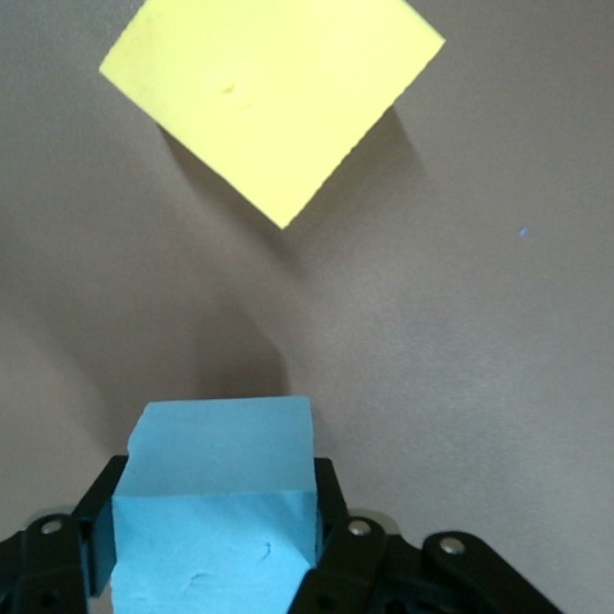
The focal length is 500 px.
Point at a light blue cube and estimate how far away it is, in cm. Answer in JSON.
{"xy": [216, 512], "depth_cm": 12.8}
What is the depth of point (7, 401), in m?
0.21
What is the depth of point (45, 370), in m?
0.20
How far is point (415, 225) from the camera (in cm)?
18.5
